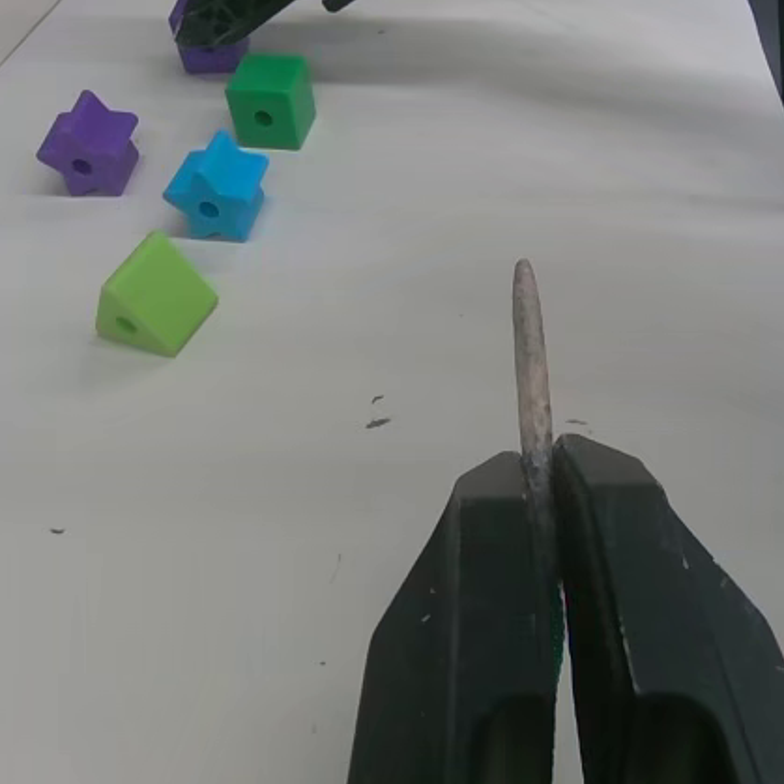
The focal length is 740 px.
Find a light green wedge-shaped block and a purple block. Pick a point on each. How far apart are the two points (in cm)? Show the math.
Light green wedge-shaped block: at (158, 300), depth ~ 24.6 cm
Purple block: at (90, 150), depth ~ 29.0 cm
Gap in the image plane ~ 8.0 cm
Depth gap = 29.0 - 24.6 = 4.4 cm
Straight-line distance = sqrt(gap in the image plane**2 + depth gap**2) = sqrt(8.0**2 + 4.4**2) = 9.1 cm
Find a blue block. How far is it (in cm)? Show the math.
Pixel: (216, 188)
Edges: (192, 237), (244, 152)
Span in the image = sqrt((244 - 192)**2 + (237 - 152)**2) = 100 px
Real span ~ 3.8 cm
Distance from the camera = focal length * real span / span in the image = 740 * 3.8 / 100 = 28.1 cm
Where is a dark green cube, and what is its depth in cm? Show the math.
Pixel: (270, 94)
Edges: (271, 55), (271, 148)
Span in the image = 148 - 55 = 93 px
Real span ~ 3.9 cm
Distance from the camera = focal length * real span / span in the image = 740 * 3.9 / 93 = 31.0 cm
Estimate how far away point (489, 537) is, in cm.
7.2
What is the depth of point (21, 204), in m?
0.31
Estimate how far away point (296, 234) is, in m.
0.29
